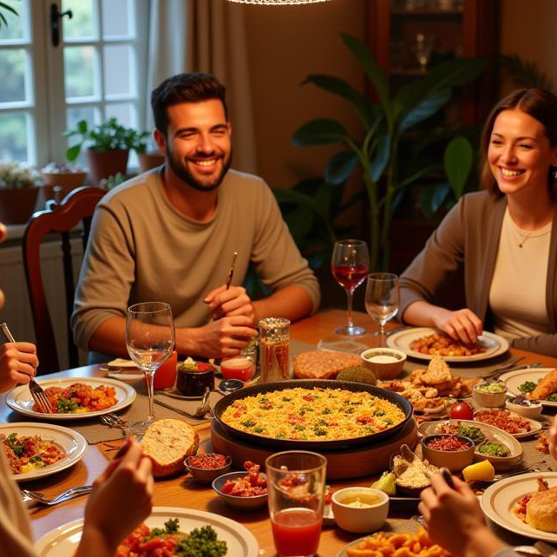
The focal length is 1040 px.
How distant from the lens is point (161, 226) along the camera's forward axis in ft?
9.98

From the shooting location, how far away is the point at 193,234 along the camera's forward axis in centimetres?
309

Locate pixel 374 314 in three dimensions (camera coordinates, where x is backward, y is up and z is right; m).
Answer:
(-2.47, -0.09, 0.23)

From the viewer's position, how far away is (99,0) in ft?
15.4

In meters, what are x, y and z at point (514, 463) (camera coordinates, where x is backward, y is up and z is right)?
(-1.86, -0.33, 0.42)

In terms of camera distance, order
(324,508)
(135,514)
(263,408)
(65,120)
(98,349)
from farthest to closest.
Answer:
(65,120)
(98,349)
(263,408)
(324,508)
(135,514)

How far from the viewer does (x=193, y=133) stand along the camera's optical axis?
300 centimetres

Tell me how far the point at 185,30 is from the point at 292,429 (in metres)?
3.12

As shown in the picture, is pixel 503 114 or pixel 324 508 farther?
pixel 503 114

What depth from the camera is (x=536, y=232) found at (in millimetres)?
3035

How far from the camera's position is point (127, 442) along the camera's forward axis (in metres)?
1.38

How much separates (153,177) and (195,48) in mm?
1822

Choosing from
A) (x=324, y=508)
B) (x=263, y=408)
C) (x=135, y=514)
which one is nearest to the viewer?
(x=135, y=514)

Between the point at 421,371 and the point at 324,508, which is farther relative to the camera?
the point at 421,371

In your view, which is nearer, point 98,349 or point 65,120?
point 98,349

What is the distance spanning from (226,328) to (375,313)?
0.36 m

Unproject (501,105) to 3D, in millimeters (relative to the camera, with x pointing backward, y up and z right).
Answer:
(-3015, 505, 652)

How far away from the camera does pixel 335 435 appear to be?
1.84 meters

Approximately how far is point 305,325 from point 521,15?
318 centimetres

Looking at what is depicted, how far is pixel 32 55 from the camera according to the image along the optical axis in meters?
4.49

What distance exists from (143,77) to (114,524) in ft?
12.5

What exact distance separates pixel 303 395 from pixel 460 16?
3598 millimetres

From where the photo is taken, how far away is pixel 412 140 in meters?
5.38
